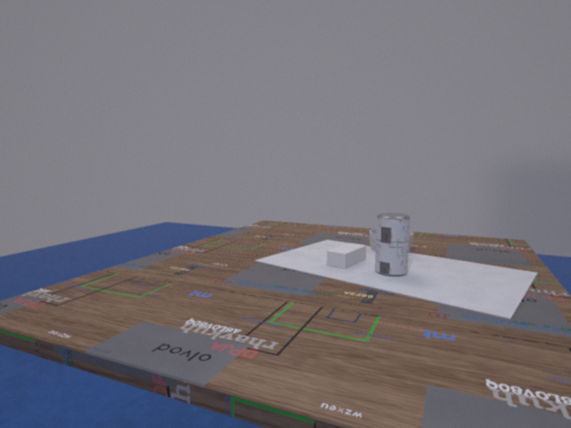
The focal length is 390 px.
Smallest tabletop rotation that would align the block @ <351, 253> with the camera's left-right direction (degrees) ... 53°
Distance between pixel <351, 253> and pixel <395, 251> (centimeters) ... 11.0 centimetres
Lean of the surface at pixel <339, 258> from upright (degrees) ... 1°
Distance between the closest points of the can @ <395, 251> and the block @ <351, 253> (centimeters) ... 5.5 centimetres
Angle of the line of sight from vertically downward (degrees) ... 82°
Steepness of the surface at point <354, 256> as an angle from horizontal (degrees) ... 89°
